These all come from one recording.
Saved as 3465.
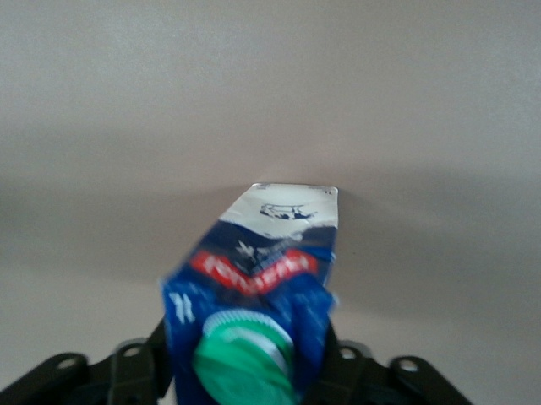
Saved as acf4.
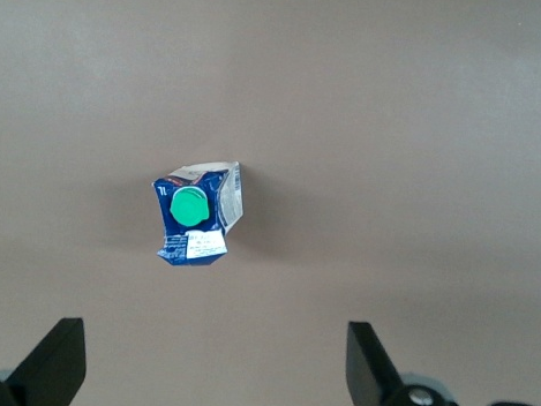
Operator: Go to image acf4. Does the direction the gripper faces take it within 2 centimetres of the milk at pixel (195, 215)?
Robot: No
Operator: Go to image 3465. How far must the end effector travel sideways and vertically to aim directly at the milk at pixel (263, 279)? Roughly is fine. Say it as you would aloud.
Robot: Right one centimetre / up three centimetres
